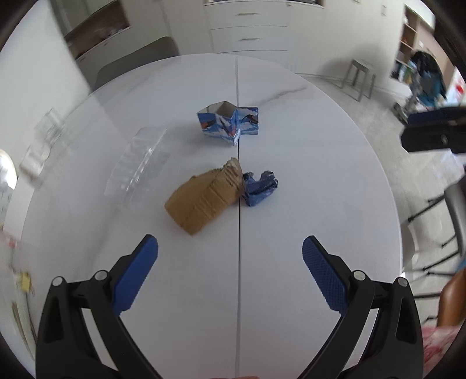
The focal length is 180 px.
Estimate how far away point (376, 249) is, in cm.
16.8
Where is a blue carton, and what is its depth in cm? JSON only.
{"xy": [222, 120], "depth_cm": 24.1}
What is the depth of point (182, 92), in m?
0.379
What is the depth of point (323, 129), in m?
0.271
